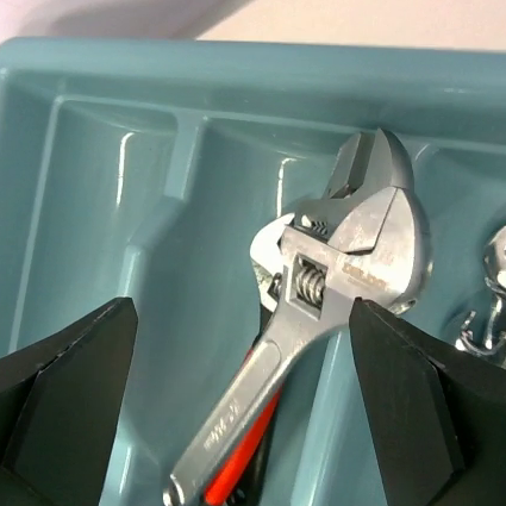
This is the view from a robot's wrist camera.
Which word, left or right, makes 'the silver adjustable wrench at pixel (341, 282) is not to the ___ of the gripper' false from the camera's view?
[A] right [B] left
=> A
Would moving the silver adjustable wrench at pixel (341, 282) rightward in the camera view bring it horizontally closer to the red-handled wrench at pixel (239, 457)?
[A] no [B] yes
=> A
